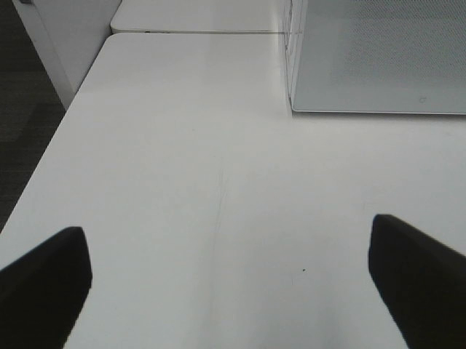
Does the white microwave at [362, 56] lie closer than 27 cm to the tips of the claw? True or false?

False.

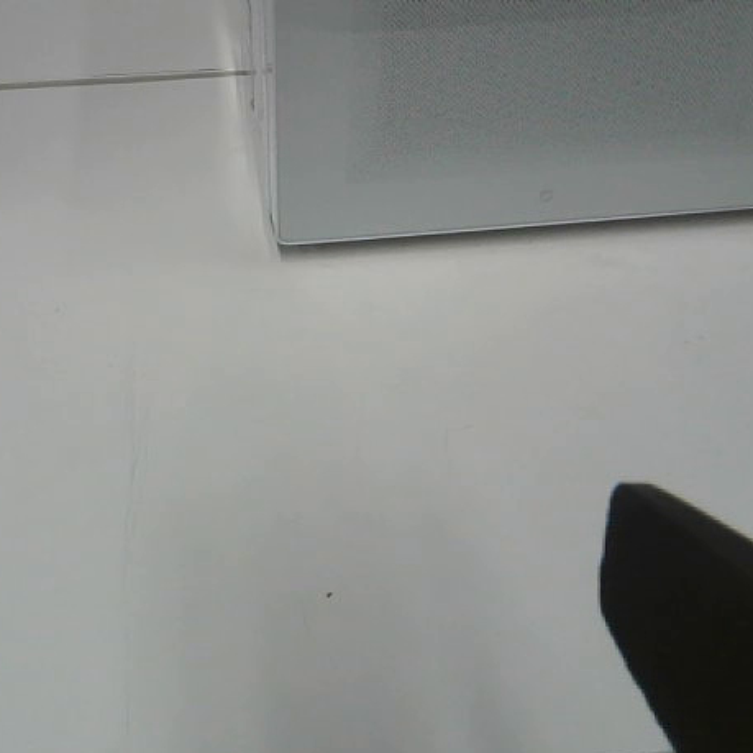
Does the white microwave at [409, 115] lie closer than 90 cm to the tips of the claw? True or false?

True.

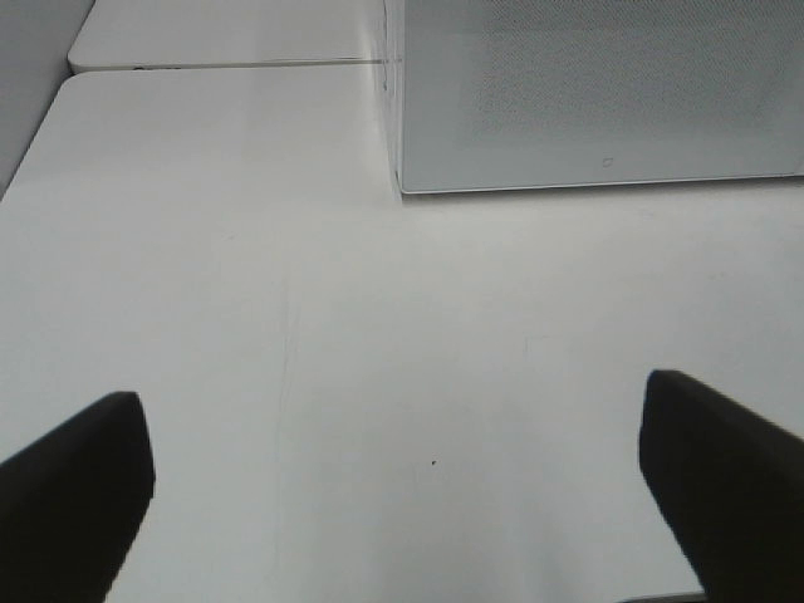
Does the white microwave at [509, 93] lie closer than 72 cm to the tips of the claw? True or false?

True.

